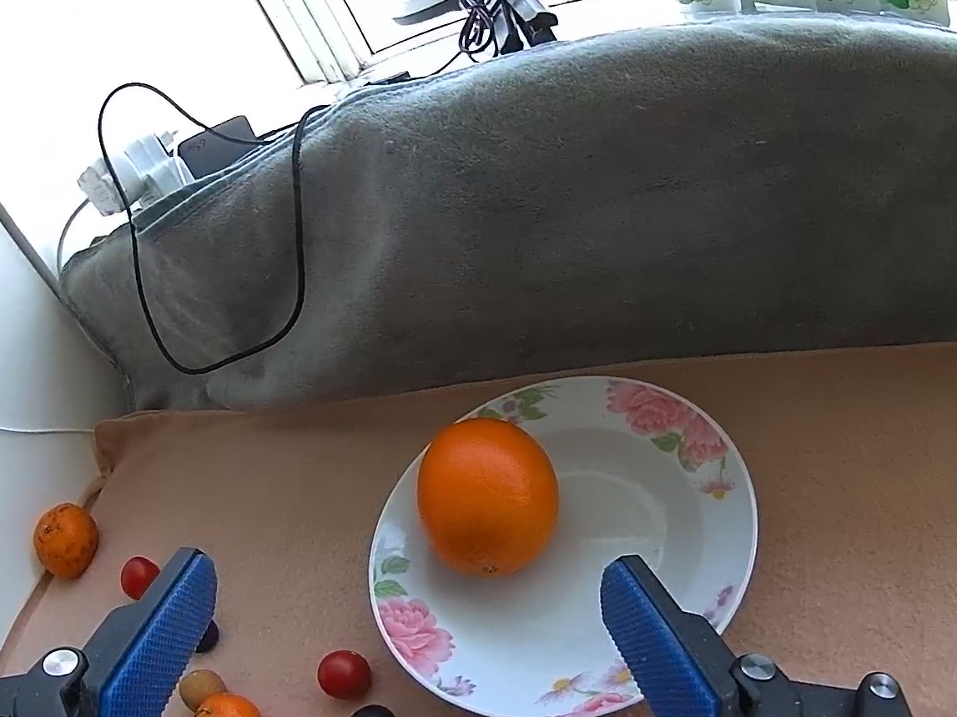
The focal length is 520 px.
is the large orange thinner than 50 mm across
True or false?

False.

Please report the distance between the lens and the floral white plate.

About 174 mm from the camera.

